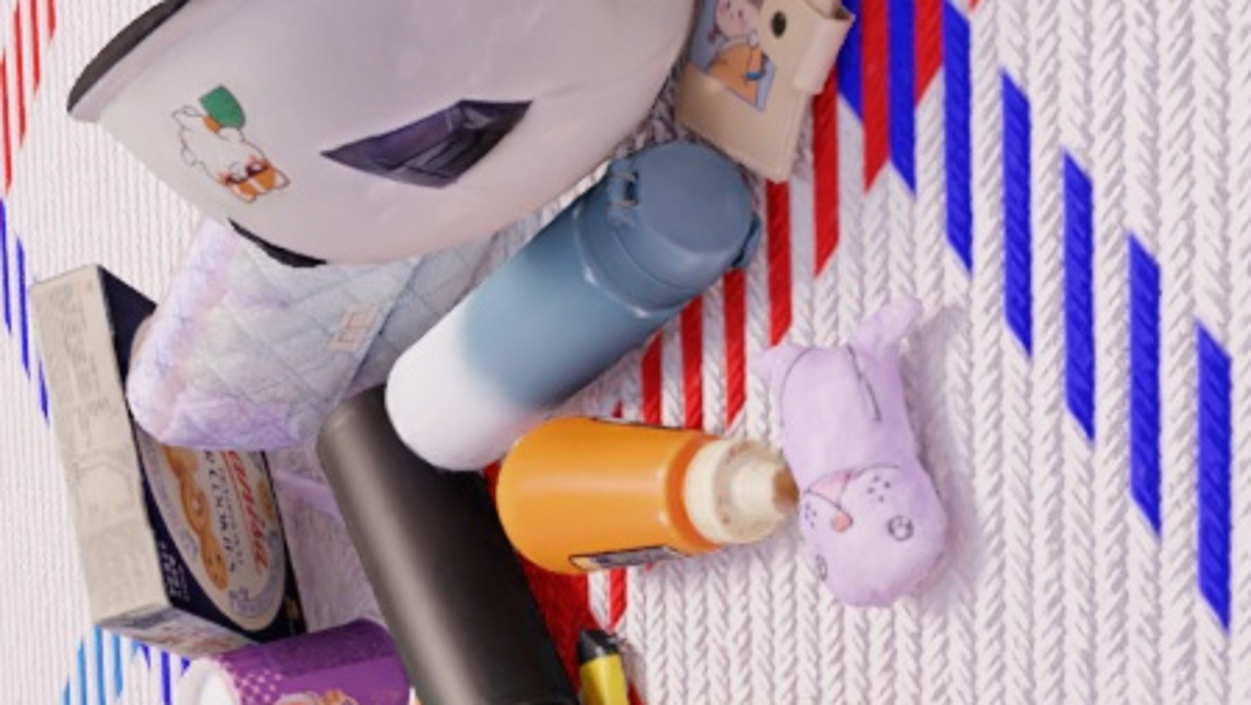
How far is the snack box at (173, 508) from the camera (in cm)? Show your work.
Opposite edges: (105, 268), (191, 657)
Actual size across the line of sight ≈ 20.3 cm
Apparent size = sqrt((191 - 105)^2 + (657 - 268)^2) = 398 px
Focal length ≈ 2560 px
Depth = focal length * actual size / apparent size = 2560 * 20.3 / 398 = 130.6 cm
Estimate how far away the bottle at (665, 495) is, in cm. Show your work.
Opposite edges: (495, 507), (784, 461)
Actual size across the line of sight ≈ 11.7 cm
Apparent size = sqrt((784 - 495)^2 + (507 - 461)^2) = 293 px
Depth = focal length * actual size / apparent size = 2560 * 11.7 / 293 = 102.2 cm
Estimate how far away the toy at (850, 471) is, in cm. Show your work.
Opposite edges: (830, 343), (903, 599)
Actual size across the line of sight ≈ 9.6 cm
Apparent size = sqrt((903 - 830)^2 + (599 - 343)^2) = 266 px
Depth = focal length * actual size / apparent size = 2560 * 9.6 / 266 = 92.4 cm
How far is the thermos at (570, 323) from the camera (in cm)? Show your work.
Opposite edges: (403, 444), (736, 162)
Actual size across the line of sight ≈ 18.1 cm
Apparent size = sqrt((736 - 403)^2 + (444 - 162)^2) = 436 px
Depth = focal length * actual size / apparent size = 2560 * 18.1 / 436 = 106.3 cm
